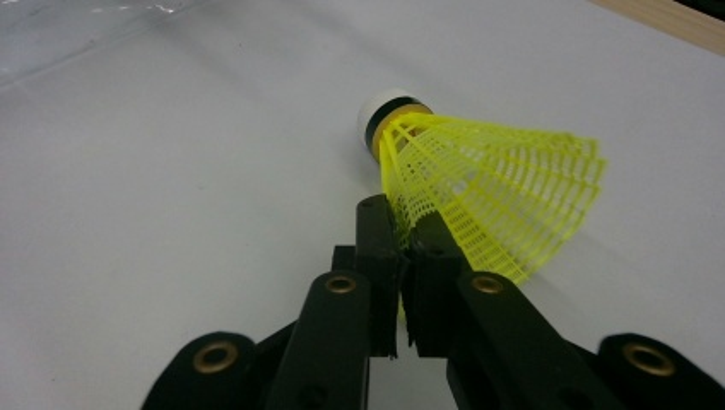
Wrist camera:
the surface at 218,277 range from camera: 120 mm
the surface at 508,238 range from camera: 113 mm
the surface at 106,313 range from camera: 113 mm
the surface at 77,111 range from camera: 154 mm
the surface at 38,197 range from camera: 132 mm
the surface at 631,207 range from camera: 143 mm
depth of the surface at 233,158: 146 mm
